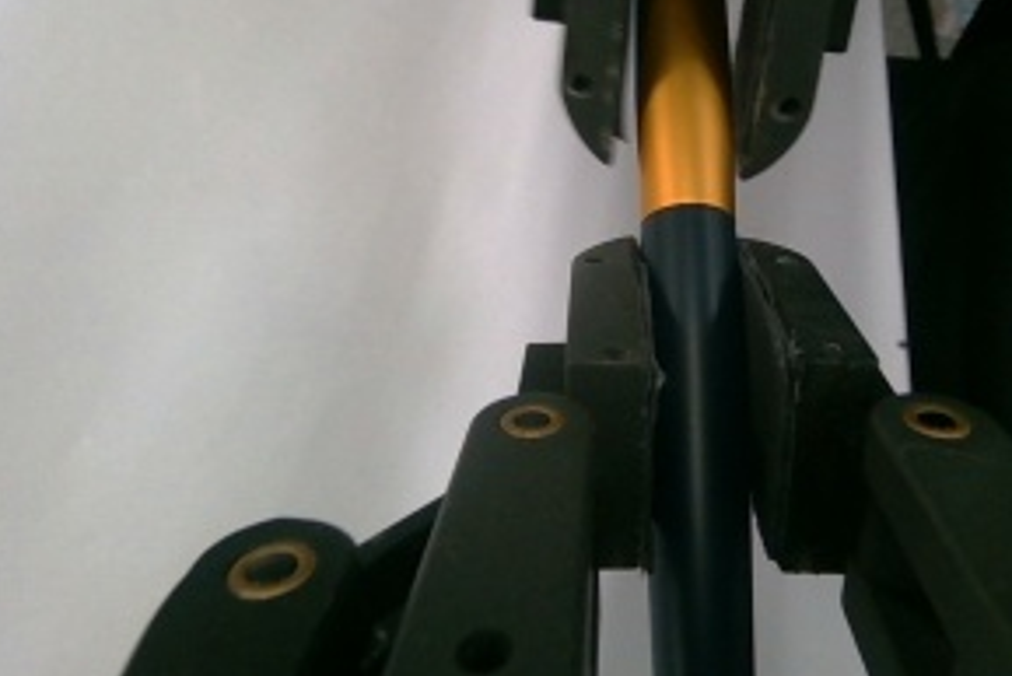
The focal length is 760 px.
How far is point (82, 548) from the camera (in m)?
0.141
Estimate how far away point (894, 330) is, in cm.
19.8
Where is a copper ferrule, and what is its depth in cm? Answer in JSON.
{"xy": [677, 1], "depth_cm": 10.1}
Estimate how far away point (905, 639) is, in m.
0.068
